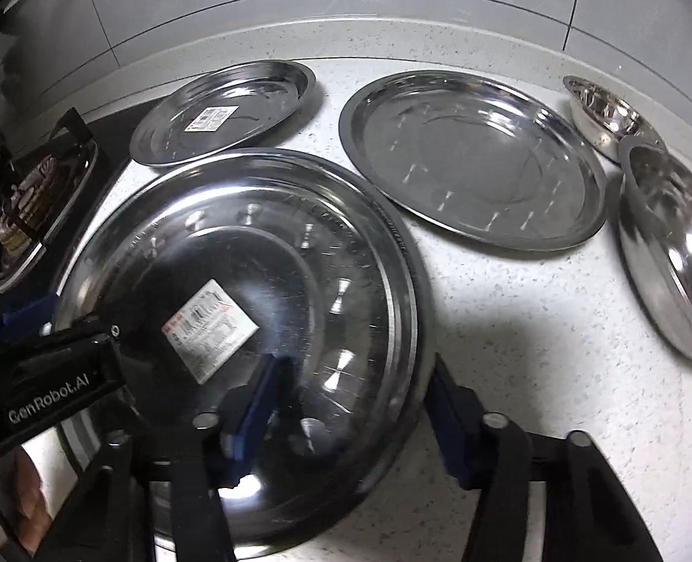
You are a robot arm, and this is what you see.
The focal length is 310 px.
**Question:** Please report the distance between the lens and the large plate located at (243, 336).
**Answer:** 0.141 metres, roughly.

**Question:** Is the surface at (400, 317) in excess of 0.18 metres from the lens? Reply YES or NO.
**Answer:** NO

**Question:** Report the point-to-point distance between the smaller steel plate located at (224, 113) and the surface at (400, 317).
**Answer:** About 0.257 metres apart.

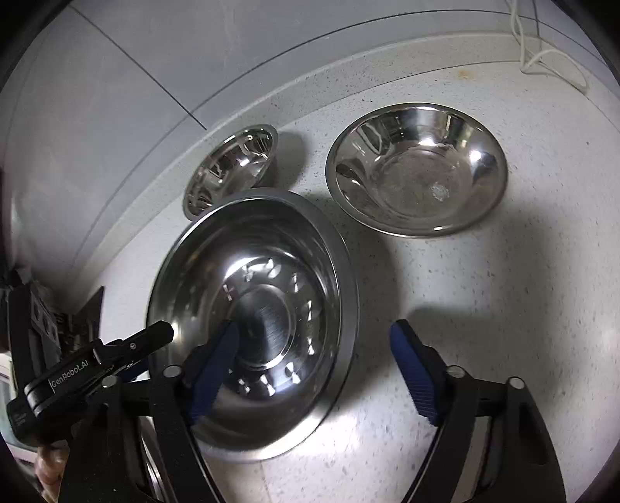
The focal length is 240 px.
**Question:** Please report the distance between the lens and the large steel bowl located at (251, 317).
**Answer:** 0.177 metres, roughly.

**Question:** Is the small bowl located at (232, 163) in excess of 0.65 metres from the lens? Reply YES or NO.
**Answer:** NO

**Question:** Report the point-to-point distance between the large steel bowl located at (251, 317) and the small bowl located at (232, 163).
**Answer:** About 0.188 metres apart.

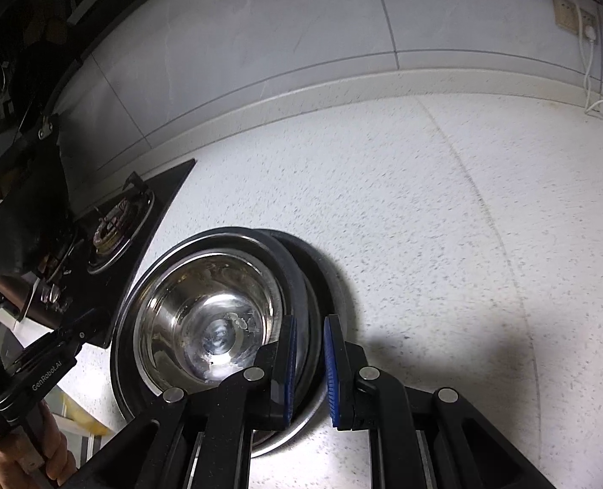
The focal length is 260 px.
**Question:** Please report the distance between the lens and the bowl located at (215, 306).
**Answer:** 0.200 metres, roughly.

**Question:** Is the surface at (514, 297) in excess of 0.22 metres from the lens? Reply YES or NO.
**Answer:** NO

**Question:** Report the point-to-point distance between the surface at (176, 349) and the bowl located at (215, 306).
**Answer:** About 0.049 metres apart.

